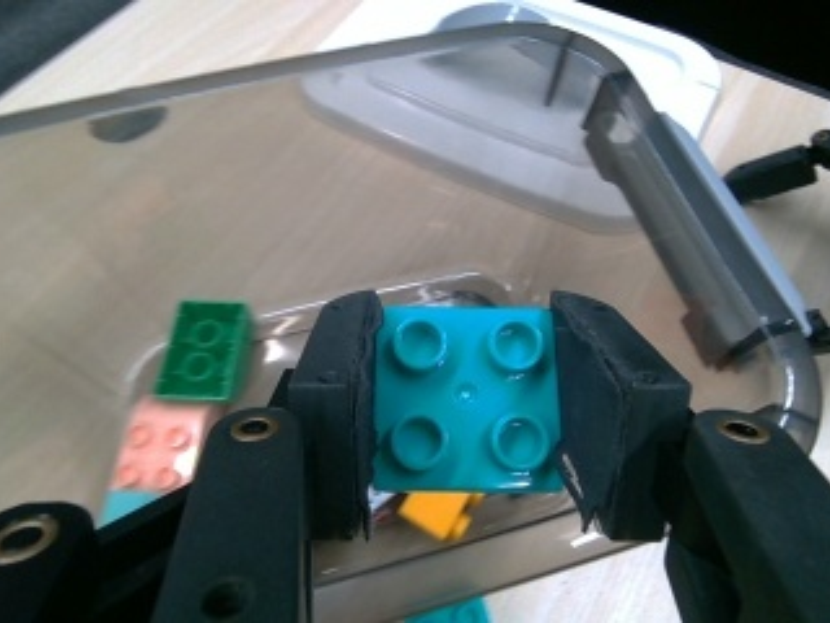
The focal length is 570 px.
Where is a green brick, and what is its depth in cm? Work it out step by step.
Location: (203, 375)
Edges: (169, 346), (246, 357)
Size in the image = √((246 − 169)² + (357 − 346)²) = 78 px
True size ≈ 3.4 cm
Depth = focal length × true size ÷ size in the image = 570 × 3.4 ÷ 78 = 24.8 cm
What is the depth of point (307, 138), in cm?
21.2
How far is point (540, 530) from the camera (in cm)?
11.3
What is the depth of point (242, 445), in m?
0.068
